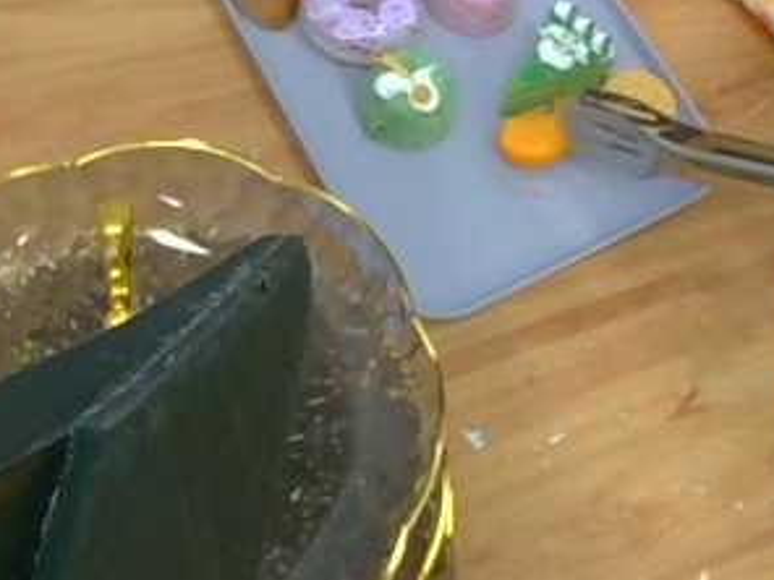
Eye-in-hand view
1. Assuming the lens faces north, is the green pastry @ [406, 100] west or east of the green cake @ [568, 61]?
west
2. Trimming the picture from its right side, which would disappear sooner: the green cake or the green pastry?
the green cake
